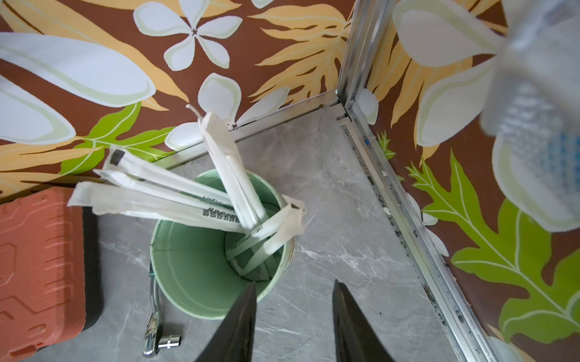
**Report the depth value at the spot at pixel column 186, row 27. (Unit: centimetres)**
I'd estimate 20.9 centimetres.

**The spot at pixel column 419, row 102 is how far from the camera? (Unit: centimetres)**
Its depth is about 25.8 centimetres.

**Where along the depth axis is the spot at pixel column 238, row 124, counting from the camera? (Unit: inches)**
The spot at pixel column 238, row 124 sits about 14.7 inches away.

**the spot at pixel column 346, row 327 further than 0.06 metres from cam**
Yes.

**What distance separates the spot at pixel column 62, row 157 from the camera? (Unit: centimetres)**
Estimated at 28.8 centimetres.

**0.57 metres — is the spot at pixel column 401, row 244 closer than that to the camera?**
Yes.

